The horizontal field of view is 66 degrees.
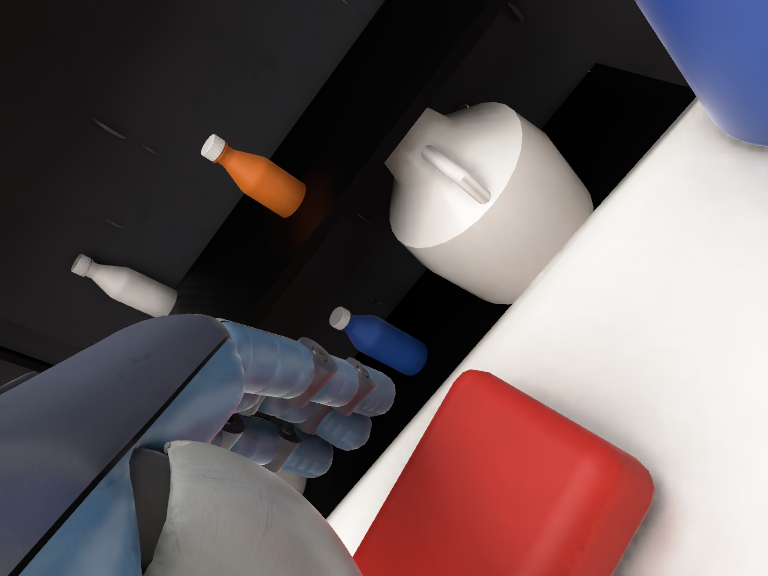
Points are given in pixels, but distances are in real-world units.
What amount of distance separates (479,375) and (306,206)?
65.7cm

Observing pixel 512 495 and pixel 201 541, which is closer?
pixel 201 541

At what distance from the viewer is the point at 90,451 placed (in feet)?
0.23

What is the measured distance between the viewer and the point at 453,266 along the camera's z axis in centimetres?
89.1

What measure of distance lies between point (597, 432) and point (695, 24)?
10.8cm

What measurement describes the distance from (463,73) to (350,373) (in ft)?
3.19

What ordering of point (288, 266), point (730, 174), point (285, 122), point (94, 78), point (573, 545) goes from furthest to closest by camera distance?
point (285, 122), point (94, 78), point (288, 266), point (730, 174), point (573, 545)

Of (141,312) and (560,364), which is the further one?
(141,312)

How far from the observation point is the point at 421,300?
118.1cm

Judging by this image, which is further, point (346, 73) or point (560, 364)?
point (346, 73)

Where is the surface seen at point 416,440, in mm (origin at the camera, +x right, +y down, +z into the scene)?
(12, 56, 220)

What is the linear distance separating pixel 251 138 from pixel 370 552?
2.875 feet

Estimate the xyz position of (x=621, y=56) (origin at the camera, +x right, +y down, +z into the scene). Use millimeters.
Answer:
(456, -444, 1139)

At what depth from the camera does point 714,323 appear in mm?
159

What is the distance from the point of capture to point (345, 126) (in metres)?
0.83

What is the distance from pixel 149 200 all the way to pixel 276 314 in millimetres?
317

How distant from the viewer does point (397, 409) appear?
42.98 inches

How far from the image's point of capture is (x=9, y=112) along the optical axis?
822mm

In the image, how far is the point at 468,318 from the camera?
106.5cm

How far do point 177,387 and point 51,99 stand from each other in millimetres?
903

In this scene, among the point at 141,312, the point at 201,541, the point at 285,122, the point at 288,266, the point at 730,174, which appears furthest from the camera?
the point at 141,312

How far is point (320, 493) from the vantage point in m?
1.14

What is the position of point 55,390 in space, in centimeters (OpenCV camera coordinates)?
(-4.3, 1.3, 7.7)
